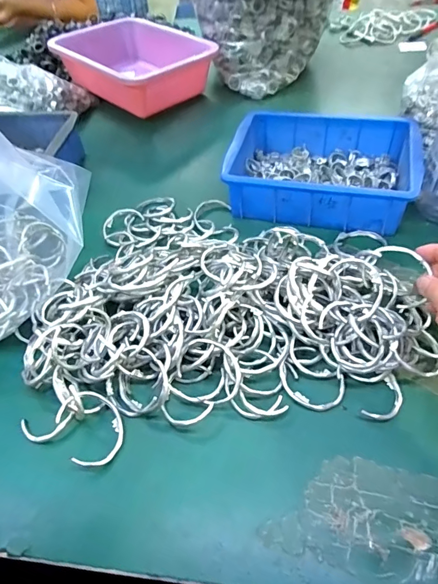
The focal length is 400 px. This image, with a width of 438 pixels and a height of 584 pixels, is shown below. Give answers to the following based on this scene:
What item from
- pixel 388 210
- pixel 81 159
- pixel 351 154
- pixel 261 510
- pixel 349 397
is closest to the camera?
pixel 261 510

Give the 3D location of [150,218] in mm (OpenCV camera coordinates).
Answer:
(-97, -102, 555)

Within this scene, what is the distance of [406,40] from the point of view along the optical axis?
861 mm

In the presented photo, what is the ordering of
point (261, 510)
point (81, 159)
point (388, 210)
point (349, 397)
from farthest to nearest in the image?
point (81, 159) → point (388, 210) → point (349, 397) → point (261, 510)

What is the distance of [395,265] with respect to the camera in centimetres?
48.2

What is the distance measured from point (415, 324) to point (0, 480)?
16.92 inches

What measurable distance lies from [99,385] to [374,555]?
11.47 inches

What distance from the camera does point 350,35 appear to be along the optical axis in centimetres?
90.3

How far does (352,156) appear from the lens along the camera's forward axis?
0.591 metres

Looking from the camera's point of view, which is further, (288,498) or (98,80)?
(98,80)

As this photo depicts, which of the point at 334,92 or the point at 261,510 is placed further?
the point at 334,92

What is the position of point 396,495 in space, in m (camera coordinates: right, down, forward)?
(0.146, 0.168, 0.327)

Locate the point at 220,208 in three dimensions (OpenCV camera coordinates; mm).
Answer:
(2, -125, 592)

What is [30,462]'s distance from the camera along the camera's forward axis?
1.215ft

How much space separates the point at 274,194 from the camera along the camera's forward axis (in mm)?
509

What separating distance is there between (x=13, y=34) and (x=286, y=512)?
1310 millimetres

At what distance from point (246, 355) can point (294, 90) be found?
613mm

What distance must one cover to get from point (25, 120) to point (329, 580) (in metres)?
0.740

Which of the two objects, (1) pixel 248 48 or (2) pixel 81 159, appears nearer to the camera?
(2) pixel 81 159

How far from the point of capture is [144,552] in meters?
0.315

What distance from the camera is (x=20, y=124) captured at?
2.132ft

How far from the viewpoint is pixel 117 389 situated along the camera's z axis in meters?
0.403

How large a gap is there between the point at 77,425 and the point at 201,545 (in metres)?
0.163
